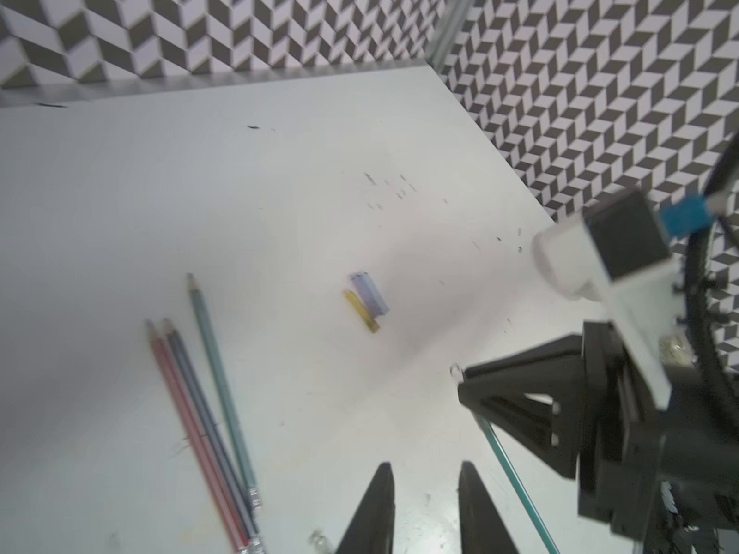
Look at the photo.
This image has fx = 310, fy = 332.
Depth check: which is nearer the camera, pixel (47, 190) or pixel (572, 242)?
Pixel (572, 242).

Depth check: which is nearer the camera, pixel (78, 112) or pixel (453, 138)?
Pixel (78, 112).

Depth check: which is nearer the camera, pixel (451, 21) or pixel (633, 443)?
Pixel (633, 443).

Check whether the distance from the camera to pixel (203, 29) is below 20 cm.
Nope.

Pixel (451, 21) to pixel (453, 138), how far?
21.3 cm.

